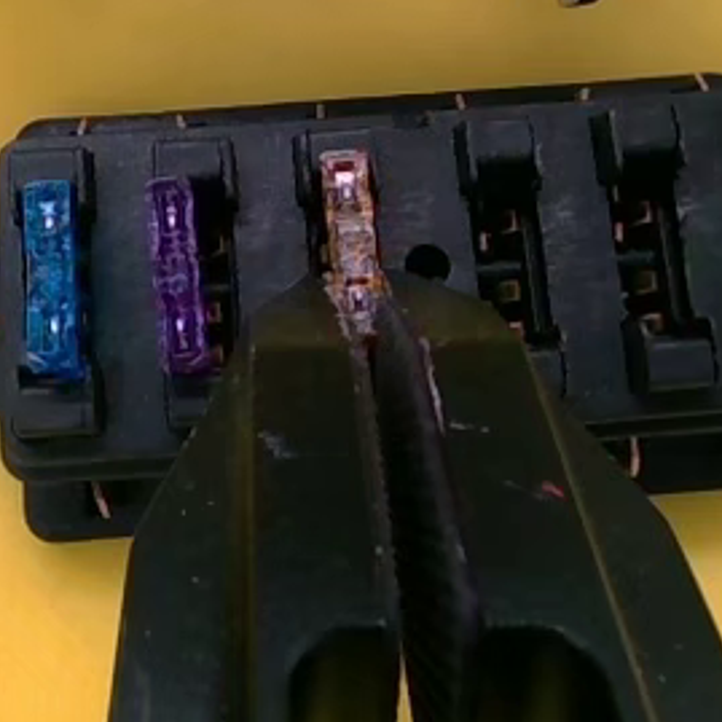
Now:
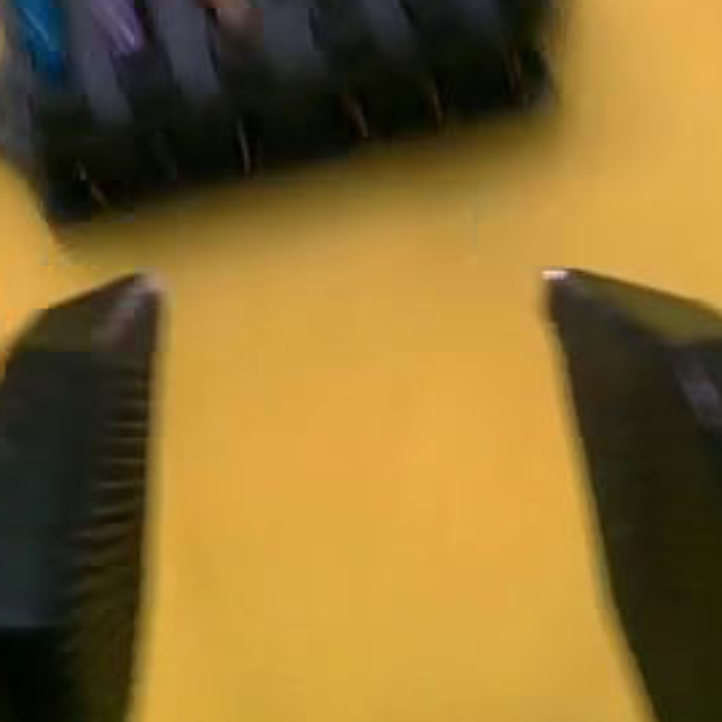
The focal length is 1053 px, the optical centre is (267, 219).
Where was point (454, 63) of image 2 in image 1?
[680, 434]
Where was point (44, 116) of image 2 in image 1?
[29, 430]
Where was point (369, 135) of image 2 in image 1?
hidden
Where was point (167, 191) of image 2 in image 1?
hidden
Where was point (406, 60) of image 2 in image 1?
[611, 426]
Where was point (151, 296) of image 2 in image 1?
on the gripper
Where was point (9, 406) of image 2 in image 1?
on the gripper
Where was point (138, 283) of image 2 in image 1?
on the gripper
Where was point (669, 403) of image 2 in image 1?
on the gripper
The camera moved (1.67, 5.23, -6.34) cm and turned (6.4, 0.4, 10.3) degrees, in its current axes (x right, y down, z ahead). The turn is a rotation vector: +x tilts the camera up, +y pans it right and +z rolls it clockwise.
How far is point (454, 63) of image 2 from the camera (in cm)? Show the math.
Same point in image 1: (680, 434)
Lens distortion: small
Corrected for the turn = (680, 434) rotated by (-6.4, -0.4, -10.3) degrees = (725, 479)
Disparity in y = 479 - 63 = 416 px
Pixels from centre = 479 - 219 = 260 px
Depth = (focal length * move down - pixels from centre * move ahead) / disparity = (1053 * 5.23 - 260 * (-6.34)) / 416 = (5507.19 - (-1648.4)) / 416 = 7155.59 / 416 = 17.2 cm
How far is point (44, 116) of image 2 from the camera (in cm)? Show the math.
Same point in image 1: (29, 430)
Lens distortion: small
Corrected for the turn = (29, 430) rotated by (-6.4, -0.4, -10.3) degrees = (67, 597)
Disparity in y = 597 - 116 = 481 px
Pixels from centre = 597 - 219 = 378 px
Depth = (focal length * move down - pixels from centre * move ahead) / disparity = (1053 * 5.23 - 378 * (-6.34)) / 481 = (5507.19 - (-2396.52)) / 481 = 7903.71 / 481 = 16.4 cm
